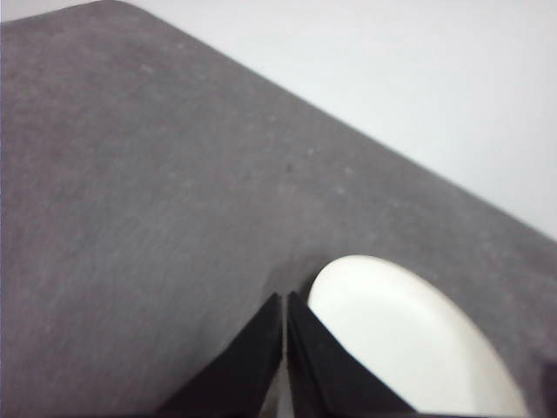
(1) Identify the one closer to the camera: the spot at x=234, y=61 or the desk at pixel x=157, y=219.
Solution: The desk at pixel x=157, y=219.
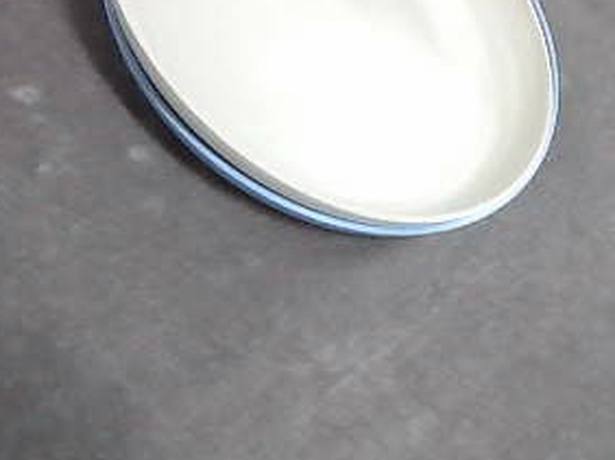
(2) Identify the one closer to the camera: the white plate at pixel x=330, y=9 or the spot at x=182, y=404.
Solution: The spot at x=182, y=404.
